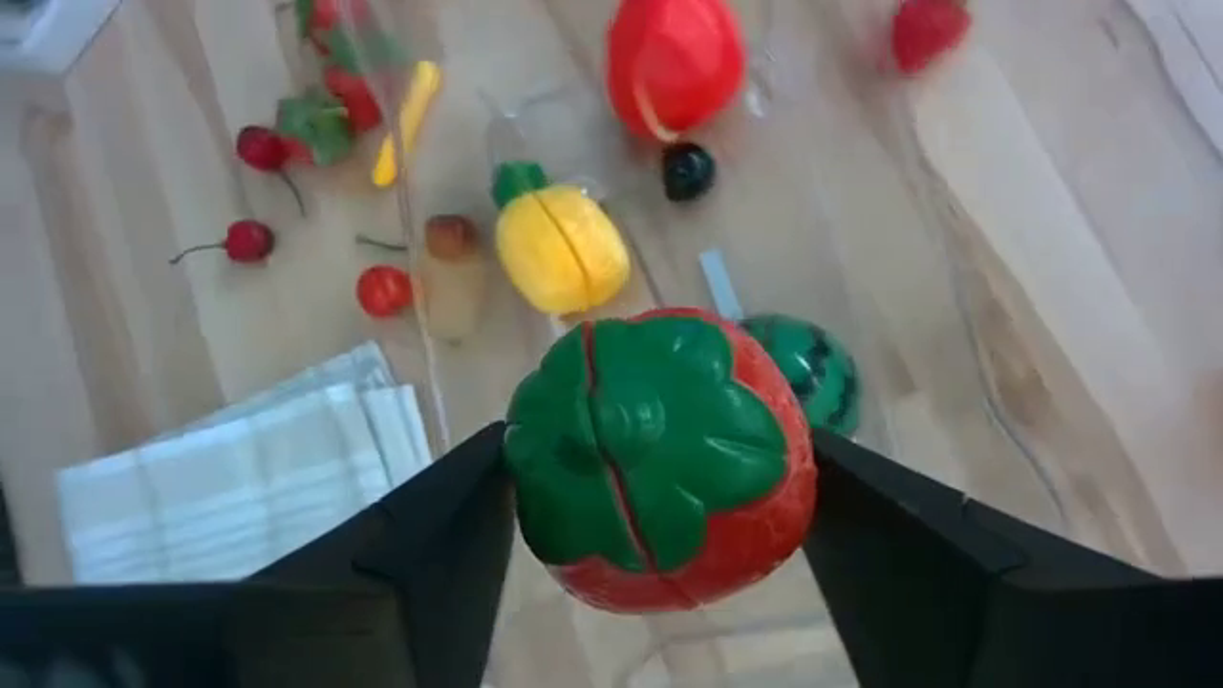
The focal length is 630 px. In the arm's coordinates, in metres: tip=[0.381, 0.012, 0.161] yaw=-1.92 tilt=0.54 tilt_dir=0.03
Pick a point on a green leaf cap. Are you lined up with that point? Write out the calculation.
Green leaf cap: at (660, 459)
Where the gripper would land: (668, 448)
Offset right in the image ≈ 0.003 m
Offset up in the image ≈ -0.001 m
Image right, in the arm's axes = (cos(yaw), sin(yaw)) = (cos(-1.92), sin(-1.92)) = (-0.342, -0.940)
Image up, in the arm's axes = (-sin(yaw), cos(yaw)) = (0.940, -0.342)
Move = offset right · image right + offset up · image up = 0.003 · (-0.342, -0.940) + (-0.001) · (0.940, -0.342) = (-0.002, -0.002) m
Goal = tip + move = (0.381, 0.012) + (-0.002, -0.002) = (0.379, 0.010) m
Distance to move = √((-0.002)² + (-0.002)²) = 0.003 m
Lined up (within 0.02 m)? 0.003 < 0.02, so yes
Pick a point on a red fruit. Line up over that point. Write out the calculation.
Red fruit: at (673, 62)
Where the gripper would land: (668, 448)
Offset right in the image ≈ -0.010 m
Offset up in the image ≈ 0.143 m
Image right, in the arm's axes = (cos(yaw), sin(yaw)) = (cos(-1.92), sin(-1.92)) = (-0.342, -0.940)
Image up, in the arm's axes = (-sin(yaw), cos(yaw)) = (0.940, -0.342)
Move = offset right · image right + offset up · image up = -0.010 · (-0.342, -0.940) + 0.143 · (0.940, -0.342) = (0.138, -0.040) m
Goal = tip + move = (0.381, 0.012) + (0.138, -0.040) = (0.519, -0.028) m
Distance to move = √(0.138² + (-0.040)²) = 0.144 m
Lined up before moving (within 0.02 m)? 0.144 ≥ 0.02, so no
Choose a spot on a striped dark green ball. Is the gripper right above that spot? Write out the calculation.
Striped dark green ball: at (818, 375)
Where the gripper would land: (668, 448)
Offset right in the image ≈ 0.039 m
Offset up in the image ≈ 0.023 m
Image right, in the arm's axes = (cos(yaw), sin(yaw)) = (cos(-1.92), sin(-1.92)) = (-0.342, -0.940)
Image up, in the arm's axes = (-sin(yaw), cos(yaw)) = (0.940, -0.342)
Move = offset right · image right + offset up · image up = 0.039 · (-0.342, -0.940) + 0.023 · (0.940, -0.342) = (0.008, -0.045) m
Goal = tip + move = (0.381, 0.012) + (0.008, -0.045) = (0.389, -0.033) m
Distance to move = √(0.008² + (-0.045)²) = 0.046 m
Lined up (within 0.02 m)? 0.046 ≥ 0.02, so no
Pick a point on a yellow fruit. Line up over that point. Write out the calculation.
Yellow fruit: at (560, 249)
Where the gripper would land: (668, 448)
Offset right in the image ≈ -0.055 m
Offset up in the image ≈ 0.073 m
Image right, in the arm's axes = (cos(yaw), sin(yaw)) = (cos(-1.92), sin(-1.92)) = (-0.342, -0.940)
Image up, in the arm's axes = (-sin(yaw), cos(yaw)) = (0.940, -0.342)
Move = offset right · image right + offset up · image up = -0.055 · (-0.342, -0.940) + 0.073 · (0.940, -0.342) = (0.087, 0.027) m
Goal = tip + move = (0.381, 0.012) + (0.087, 0.027) = (0.468, 0.039) m
Distance to move = √(0.087² + 0.027²) = 0.091 m
Lined up before moving (within 0.02 m)? 0.091 ≥ 0.02, so no
